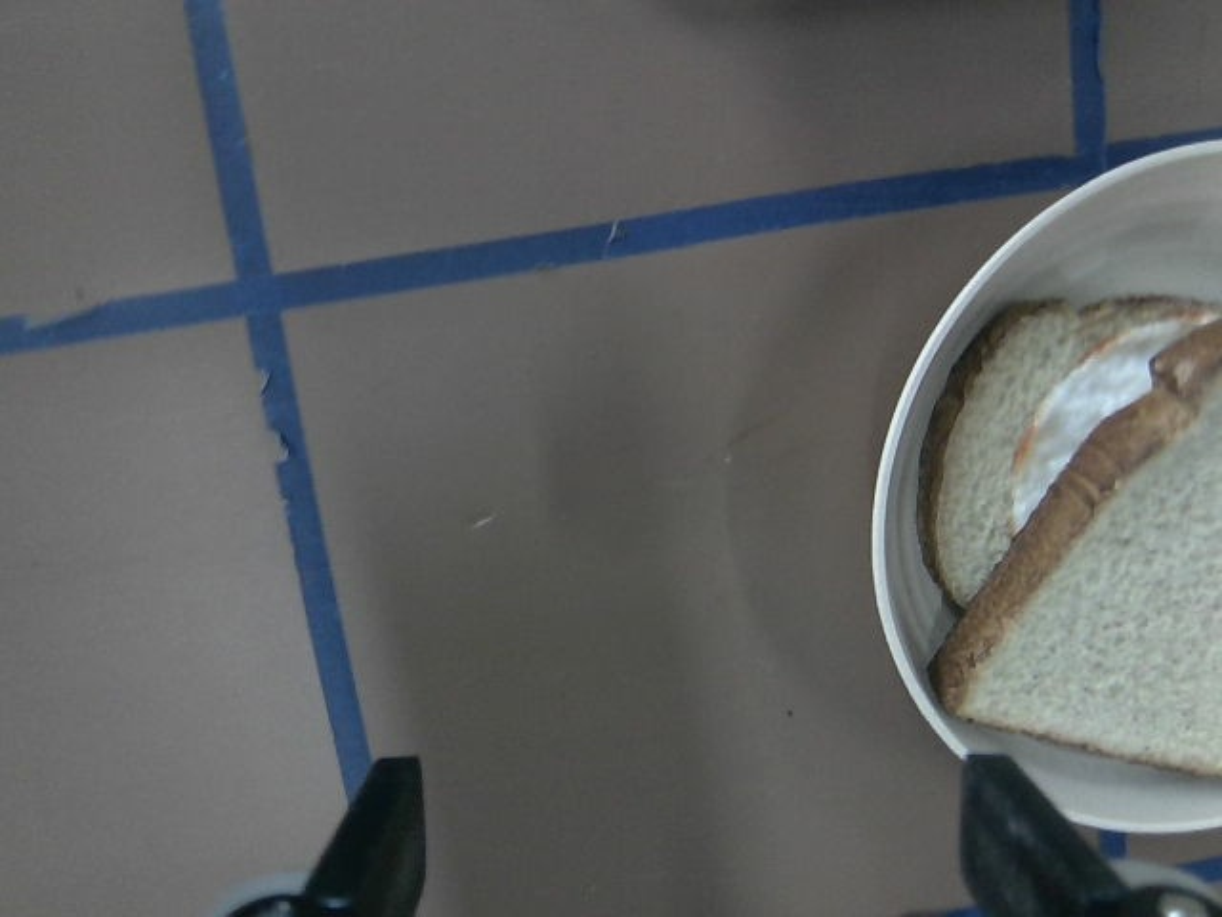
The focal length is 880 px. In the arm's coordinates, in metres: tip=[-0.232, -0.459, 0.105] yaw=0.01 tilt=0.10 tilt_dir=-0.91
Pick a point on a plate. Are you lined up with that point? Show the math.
Plate: pixel (1138, 230)
Going straight down, the gripper lands at: (633, 581)
Error right in the image: about 0.143 m
Error up in the image: about 0.103 m
Image right, in the arm's axes = (cos(yaw), sin(yaw)) = (cos(0.01), sin(0.01)) = (1.000, 0.010)
Image up, in the arm's axes = (-sin(yaw), cos(yaw)) = (-0.010, 1.000)
Move = error right * image right + error up * image up = 0.143 * (1.000, 0.010) + 0.103 * (-0.010, 1.000) = (0.142, 0.104) m
Target = tip + move = (-0.232, -0.459) + (0.142, 0.104) = (-0.090, -0.355) m
Length of the move = sqrt(0.142^2 + 0.104^2) = 0.176 m
Lined up (within 0.02 m)? 0.176 >= 0.02, so no
